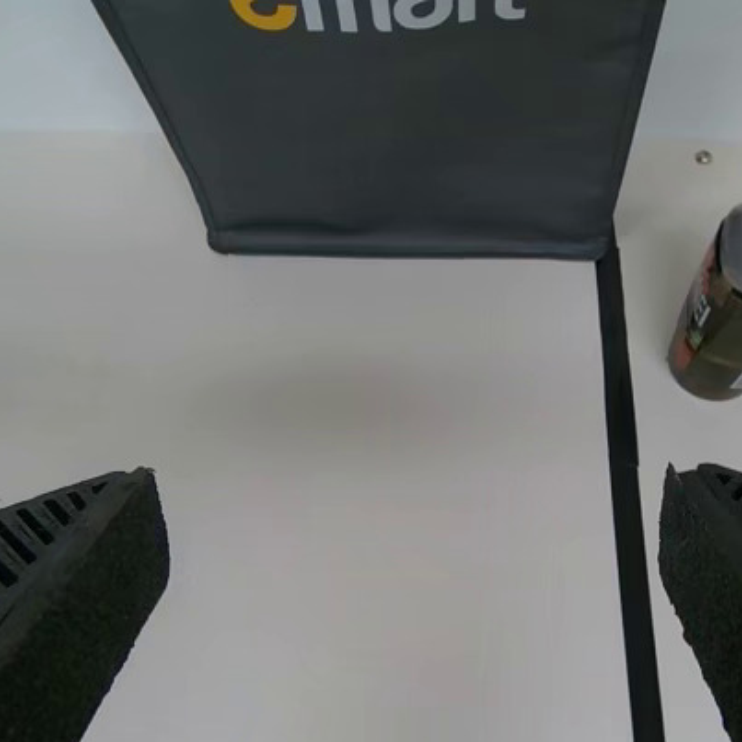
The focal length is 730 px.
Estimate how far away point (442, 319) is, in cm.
52.0
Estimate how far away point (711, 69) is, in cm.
55.2
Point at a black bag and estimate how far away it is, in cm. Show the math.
Location: (336, 127)
Edges: (164, 129), (632, 129)
Apparent size = 632 - 164 = 468 px
Actual size: about 29.3 cm
Distance = focal length * actual size / apparent size = 730 * 29.3 / 468 = 45.7 cm
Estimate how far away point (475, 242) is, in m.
0.53
